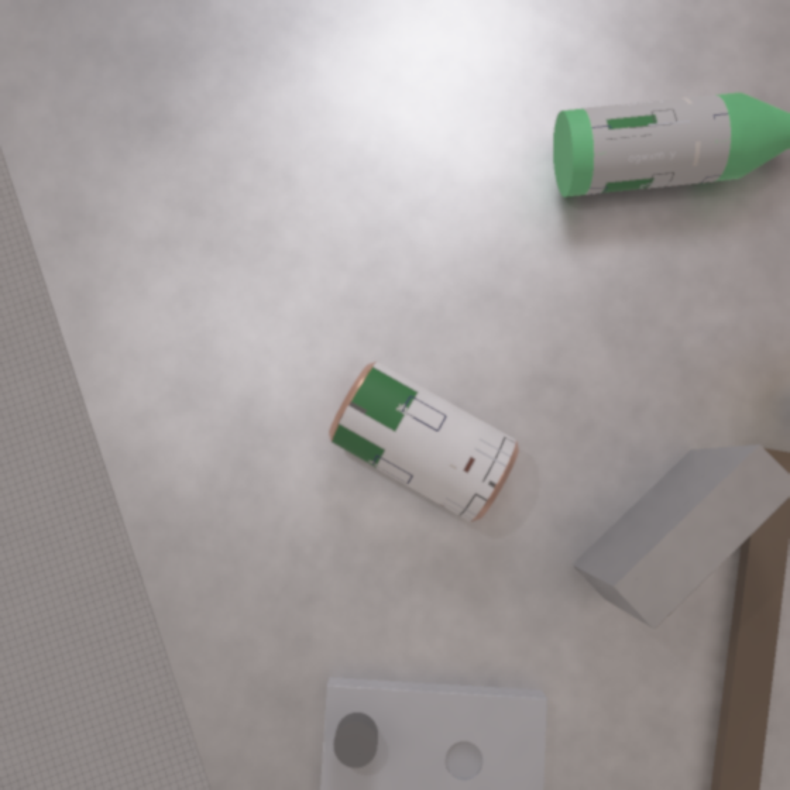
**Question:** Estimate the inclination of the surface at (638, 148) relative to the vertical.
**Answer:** 65 deg.

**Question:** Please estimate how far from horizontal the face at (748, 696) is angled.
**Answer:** 0 deg.

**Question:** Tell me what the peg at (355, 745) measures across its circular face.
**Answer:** 1.2 inches.

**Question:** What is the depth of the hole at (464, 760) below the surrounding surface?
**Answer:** 0.2 inches.

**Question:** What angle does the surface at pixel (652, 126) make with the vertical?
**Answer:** 87 deg.

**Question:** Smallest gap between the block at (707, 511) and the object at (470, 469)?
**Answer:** 3.2 inches.

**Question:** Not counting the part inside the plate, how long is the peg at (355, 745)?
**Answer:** 0.9 inches.

